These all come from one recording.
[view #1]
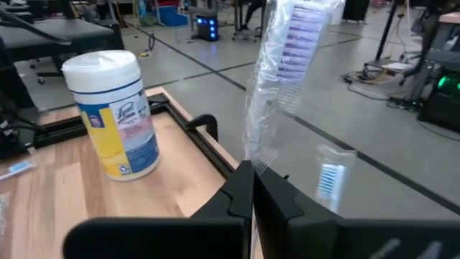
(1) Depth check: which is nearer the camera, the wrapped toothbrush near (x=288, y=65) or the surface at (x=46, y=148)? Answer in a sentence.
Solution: The wrapped toothbrush near (x=288, y=65) is in front.
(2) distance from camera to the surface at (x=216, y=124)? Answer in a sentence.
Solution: That's 570 mm.
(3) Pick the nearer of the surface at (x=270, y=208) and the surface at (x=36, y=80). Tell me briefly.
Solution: Going with the surface at (x=270, y=208).
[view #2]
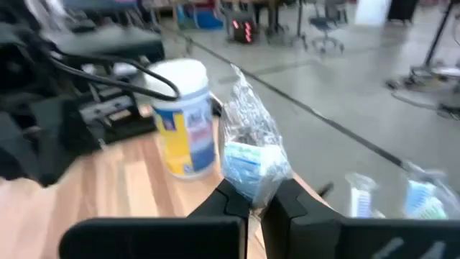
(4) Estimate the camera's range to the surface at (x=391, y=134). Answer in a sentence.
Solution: The surface at (x=391, y=134) sits about 1982 mm away.
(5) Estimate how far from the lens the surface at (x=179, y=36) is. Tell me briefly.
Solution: 5415 mm.
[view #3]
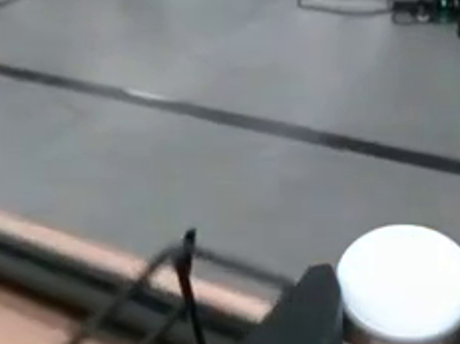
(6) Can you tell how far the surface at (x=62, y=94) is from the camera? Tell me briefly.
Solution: Approximately 2486 mm.
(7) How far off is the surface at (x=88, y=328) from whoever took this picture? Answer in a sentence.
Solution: The surface at (x=88, y=328) sits about 301 mm away.
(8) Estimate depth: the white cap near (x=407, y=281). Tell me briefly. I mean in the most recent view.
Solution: Looks like 105 mm.
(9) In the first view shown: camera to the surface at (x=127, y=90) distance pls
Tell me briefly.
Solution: 352 mm or so.
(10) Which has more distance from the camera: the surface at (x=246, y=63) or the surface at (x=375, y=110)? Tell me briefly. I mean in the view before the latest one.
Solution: The surface at (x=246, y=63).
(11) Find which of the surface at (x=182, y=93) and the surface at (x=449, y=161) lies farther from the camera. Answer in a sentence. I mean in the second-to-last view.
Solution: The surface at (x=449, y=161) is the more distant one.
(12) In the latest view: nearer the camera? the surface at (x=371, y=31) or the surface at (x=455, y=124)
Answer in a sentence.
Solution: The surface at (x=455, y=124) is in front.
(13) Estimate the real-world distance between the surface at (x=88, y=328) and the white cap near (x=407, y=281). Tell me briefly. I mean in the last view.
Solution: Close to 222 mm.
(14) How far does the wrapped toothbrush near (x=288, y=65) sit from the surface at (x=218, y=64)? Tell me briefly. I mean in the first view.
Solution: Looks like 3615 mm.
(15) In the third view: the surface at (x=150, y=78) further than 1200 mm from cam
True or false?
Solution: True
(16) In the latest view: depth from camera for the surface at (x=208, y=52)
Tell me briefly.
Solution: Looks like 2656 mm.
